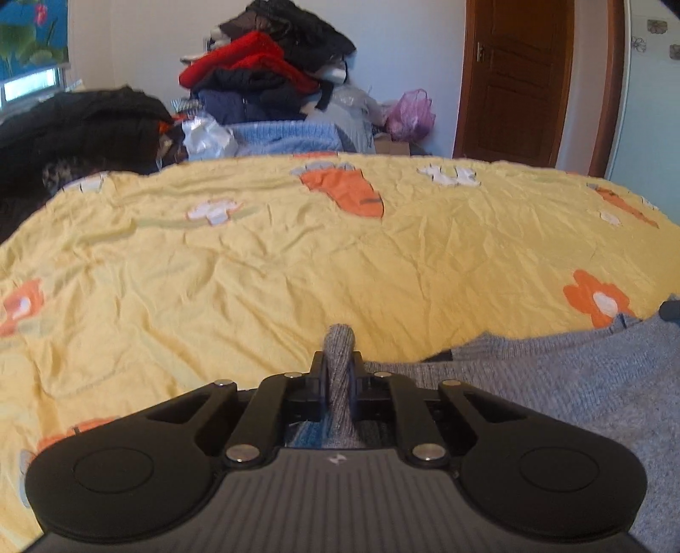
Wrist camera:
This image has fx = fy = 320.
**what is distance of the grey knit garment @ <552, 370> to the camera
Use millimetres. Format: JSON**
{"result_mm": 158}

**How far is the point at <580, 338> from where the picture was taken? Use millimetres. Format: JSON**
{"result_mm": 181}

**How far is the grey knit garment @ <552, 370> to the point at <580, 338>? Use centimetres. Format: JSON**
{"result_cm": 5.4}

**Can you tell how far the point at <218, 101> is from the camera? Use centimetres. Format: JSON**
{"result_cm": 121.1}

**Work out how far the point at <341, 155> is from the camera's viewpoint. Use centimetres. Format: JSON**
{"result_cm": 51.1}

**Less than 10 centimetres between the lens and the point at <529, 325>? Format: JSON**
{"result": false}

